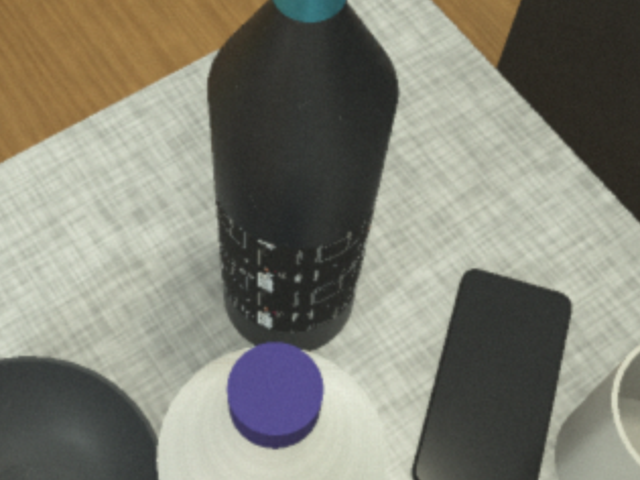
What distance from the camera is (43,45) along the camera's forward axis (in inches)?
62.24

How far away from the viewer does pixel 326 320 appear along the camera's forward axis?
59.5 centimetres

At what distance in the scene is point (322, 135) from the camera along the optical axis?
1.368 feet

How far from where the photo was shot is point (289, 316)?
57.4cm

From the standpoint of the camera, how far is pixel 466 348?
63.2 cm

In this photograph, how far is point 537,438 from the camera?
60.8cm

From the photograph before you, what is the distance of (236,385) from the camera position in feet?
0.973

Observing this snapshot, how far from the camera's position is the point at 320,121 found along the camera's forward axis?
1.354 ft

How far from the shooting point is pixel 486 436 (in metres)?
0.606
